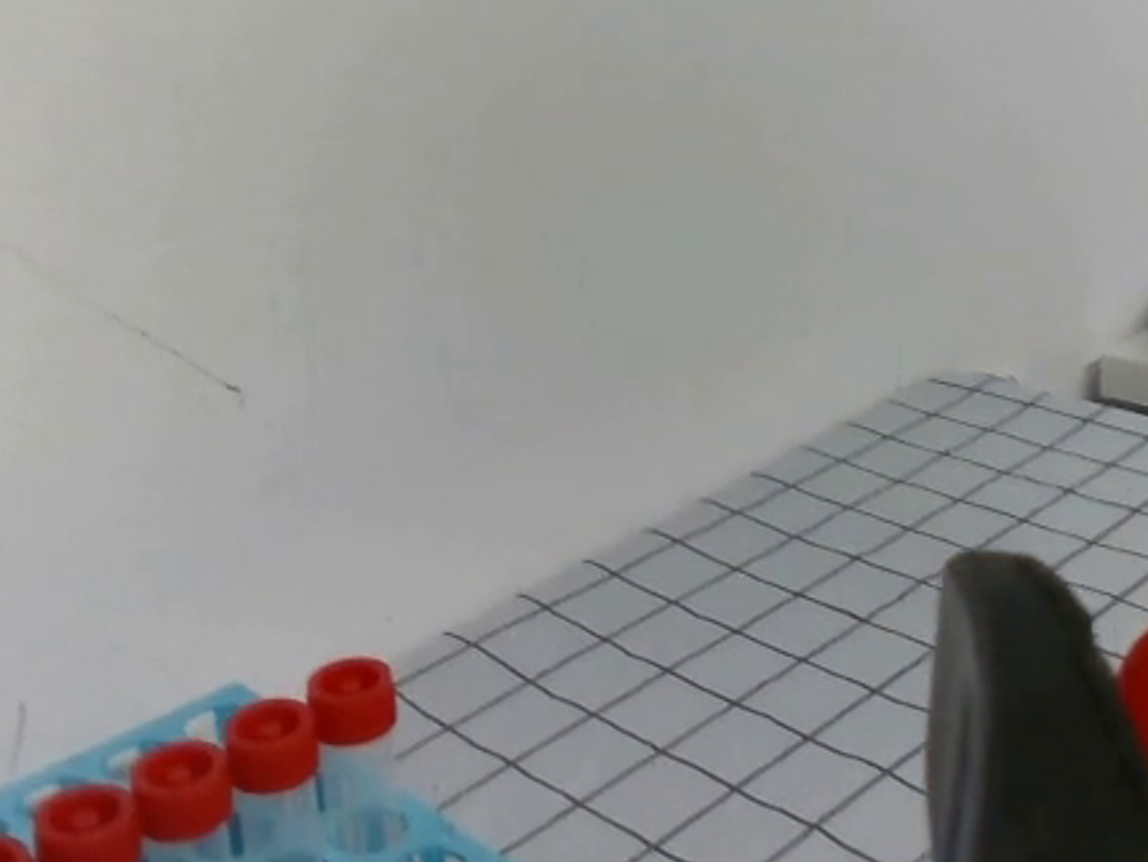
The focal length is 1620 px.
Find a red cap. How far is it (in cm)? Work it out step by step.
Pixel: (351, 692)
Opposite edges: (312, 709), (396, 692)
Size in the image = √((396 − 312)² + (709 − 692)²) = 86 px
Physical size ≈ 2.6 cm
Depth = focal length × physical size ÷ size in the image = 1620 × 2.6 ÷ 86 = 49.0 cm
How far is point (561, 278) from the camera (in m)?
0.766
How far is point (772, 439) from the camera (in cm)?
91.5
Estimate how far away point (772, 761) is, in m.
0.648
